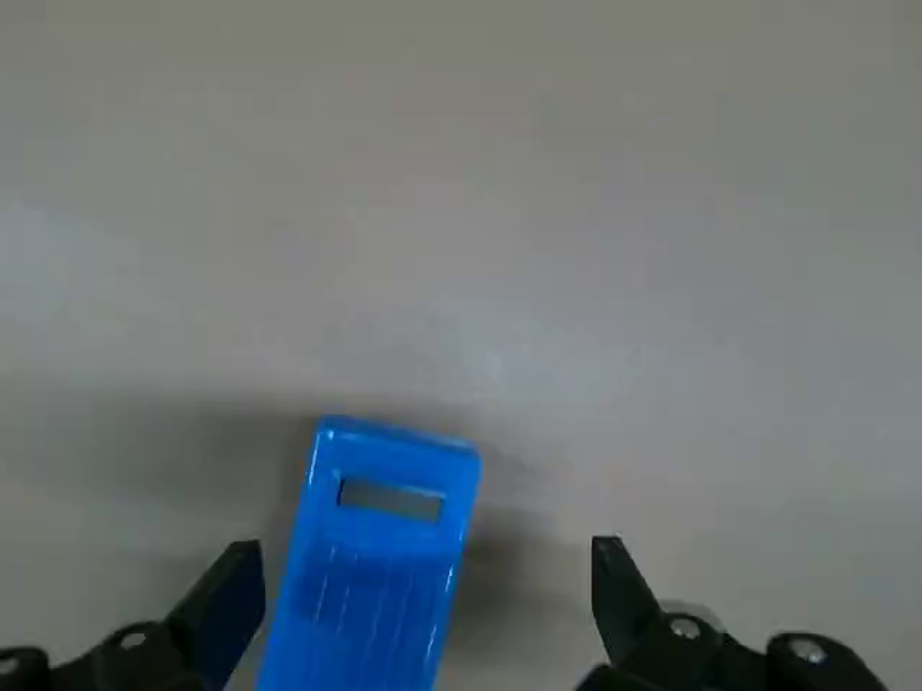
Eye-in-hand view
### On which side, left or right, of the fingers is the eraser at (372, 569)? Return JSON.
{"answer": "left"}

